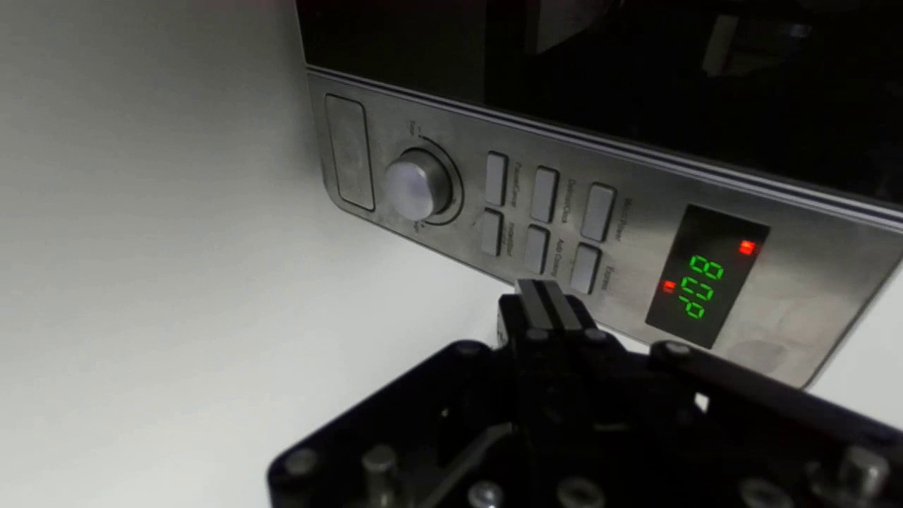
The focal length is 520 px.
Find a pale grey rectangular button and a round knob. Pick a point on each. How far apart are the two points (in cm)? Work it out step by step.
Pale grey rectangular button: pixel (547, 175), depth ≈ 19.3 cm
Round knob: pixel (418, 182), depth ≈ 22.2 cm
Gap across the image ≈ 5.0 cm
Depth gap = 22.2 − 19.3 = 2.9 cm
Straight-line distance = √(gap across the image² + depth gap²) = √(5.0² + 2.9²) = 5.8 cm
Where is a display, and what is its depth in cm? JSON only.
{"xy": [716, 248], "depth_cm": 16.7}
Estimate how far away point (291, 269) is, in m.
0.31
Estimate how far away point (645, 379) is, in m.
0.11
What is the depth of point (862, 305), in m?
0.15
